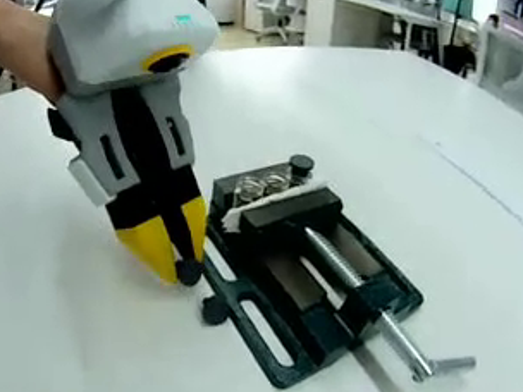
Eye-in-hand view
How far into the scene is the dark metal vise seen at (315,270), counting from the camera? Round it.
24 centimetres
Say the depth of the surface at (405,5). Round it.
387 centimetres
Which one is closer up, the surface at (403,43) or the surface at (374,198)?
the surface at (374,198)
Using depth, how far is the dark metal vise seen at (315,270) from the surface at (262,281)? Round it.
4 centimetres
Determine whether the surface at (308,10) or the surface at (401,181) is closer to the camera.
the surface at (401,181)
